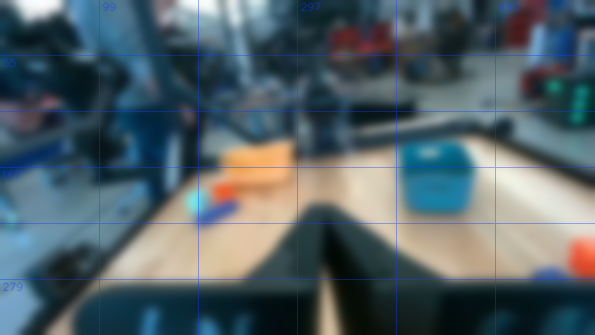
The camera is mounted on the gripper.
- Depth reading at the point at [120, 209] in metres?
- 2.65m
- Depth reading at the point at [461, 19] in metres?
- 4.85m
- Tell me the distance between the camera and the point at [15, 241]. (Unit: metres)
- 2.41m
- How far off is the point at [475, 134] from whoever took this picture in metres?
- 0.71m
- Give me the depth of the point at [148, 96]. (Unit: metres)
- 1.34m
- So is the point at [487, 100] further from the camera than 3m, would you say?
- Yep
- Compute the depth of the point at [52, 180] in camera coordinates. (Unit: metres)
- 3.60m
